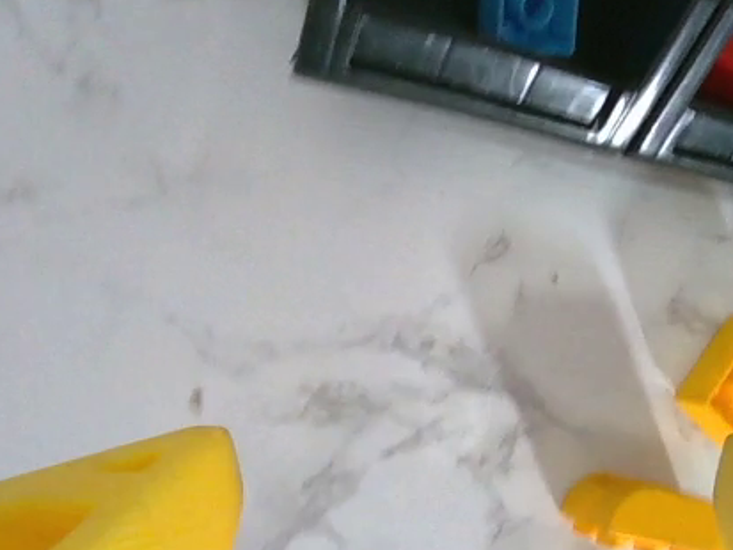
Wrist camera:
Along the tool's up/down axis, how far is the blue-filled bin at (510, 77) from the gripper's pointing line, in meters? up: 0.010
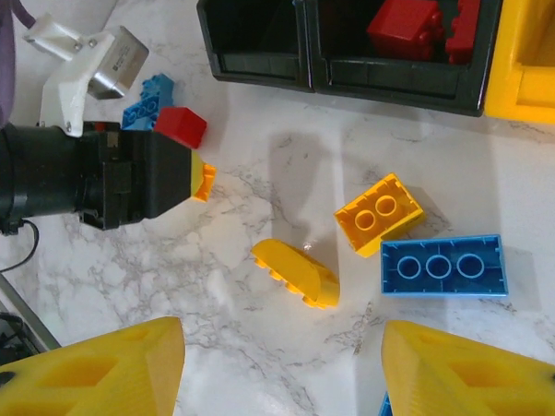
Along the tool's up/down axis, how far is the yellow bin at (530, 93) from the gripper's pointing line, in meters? up: 0.043
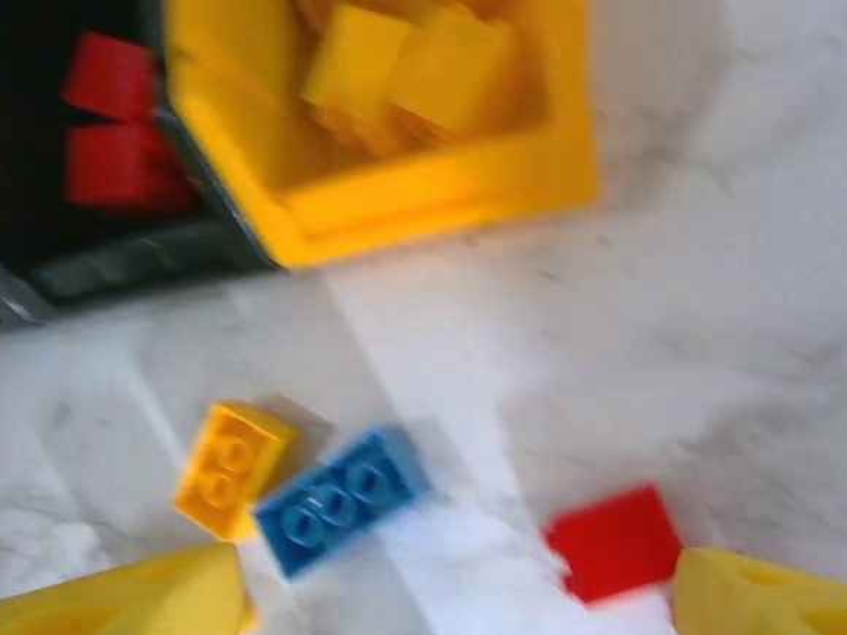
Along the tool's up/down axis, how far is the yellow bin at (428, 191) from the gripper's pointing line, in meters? up: 0.041
